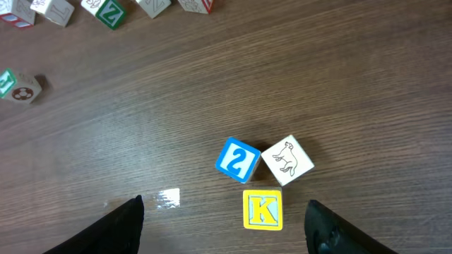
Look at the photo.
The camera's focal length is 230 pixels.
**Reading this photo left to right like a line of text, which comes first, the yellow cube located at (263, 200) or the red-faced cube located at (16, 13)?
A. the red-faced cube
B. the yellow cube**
A.

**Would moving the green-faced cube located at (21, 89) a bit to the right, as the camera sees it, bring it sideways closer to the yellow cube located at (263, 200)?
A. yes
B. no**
A.

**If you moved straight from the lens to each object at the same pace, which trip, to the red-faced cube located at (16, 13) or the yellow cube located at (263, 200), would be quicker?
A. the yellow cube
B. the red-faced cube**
A.

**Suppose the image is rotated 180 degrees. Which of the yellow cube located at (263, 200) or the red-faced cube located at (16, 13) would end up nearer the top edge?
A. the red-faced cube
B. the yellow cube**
B.

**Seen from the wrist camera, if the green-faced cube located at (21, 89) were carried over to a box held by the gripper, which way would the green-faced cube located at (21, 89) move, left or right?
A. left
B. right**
B.

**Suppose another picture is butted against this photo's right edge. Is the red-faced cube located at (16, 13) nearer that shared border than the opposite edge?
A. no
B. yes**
A.

